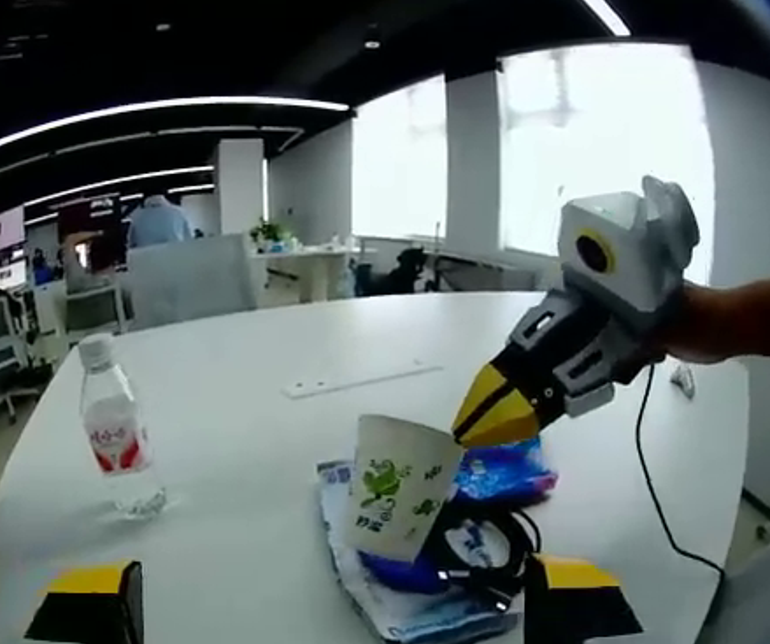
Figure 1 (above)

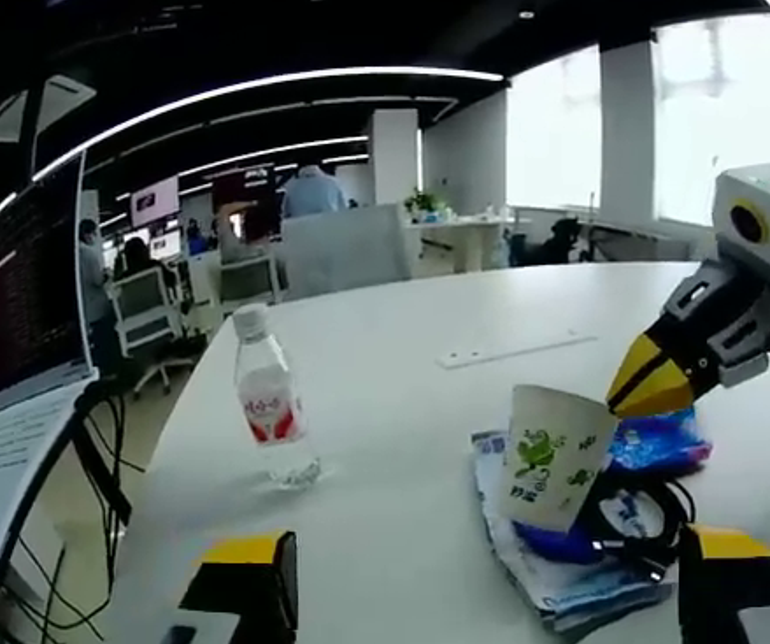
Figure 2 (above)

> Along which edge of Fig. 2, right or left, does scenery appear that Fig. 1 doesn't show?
Left
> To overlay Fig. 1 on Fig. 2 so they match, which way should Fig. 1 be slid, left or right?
Right
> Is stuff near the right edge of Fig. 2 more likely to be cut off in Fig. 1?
No
